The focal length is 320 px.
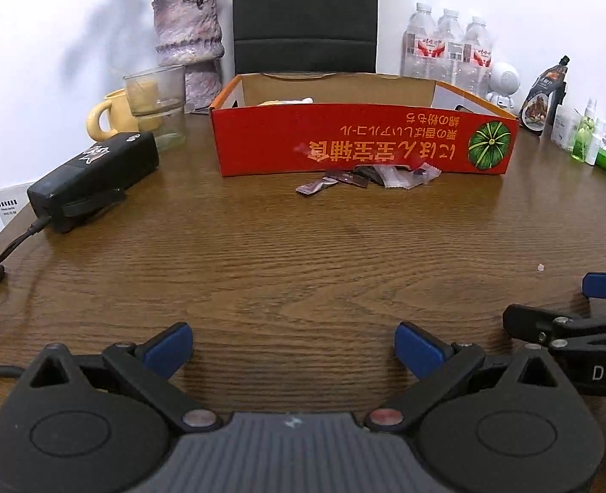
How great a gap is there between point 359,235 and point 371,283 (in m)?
0.047

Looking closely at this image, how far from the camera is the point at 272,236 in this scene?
0.743 ft

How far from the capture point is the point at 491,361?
8.1 cm

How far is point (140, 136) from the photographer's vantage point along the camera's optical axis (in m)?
0.296

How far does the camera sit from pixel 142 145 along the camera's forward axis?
0.296 meters

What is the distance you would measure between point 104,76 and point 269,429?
0.824 metres

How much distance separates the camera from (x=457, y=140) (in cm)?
28.9

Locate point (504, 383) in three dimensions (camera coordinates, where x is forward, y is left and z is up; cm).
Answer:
(6.4, -5.1, -3.4)

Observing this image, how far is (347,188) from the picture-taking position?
11.15 inches

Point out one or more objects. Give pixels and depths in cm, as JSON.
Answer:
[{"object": "wooden table", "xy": [296, 259], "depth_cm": 20.8}, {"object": "red box", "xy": [361, 140], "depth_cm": 28.7}]

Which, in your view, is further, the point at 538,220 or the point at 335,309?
the point at 538,220

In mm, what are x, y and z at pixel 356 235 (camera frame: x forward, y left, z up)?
(227, -38, 8)

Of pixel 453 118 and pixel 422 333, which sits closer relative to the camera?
pixel 422 333

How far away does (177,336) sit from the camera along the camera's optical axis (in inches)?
4.83

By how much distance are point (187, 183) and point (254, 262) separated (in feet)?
0.469

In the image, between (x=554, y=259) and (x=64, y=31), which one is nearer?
(x=554, y=259)

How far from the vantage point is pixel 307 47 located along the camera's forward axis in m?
0.482

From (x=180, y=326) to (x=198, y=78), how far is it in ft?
1.779
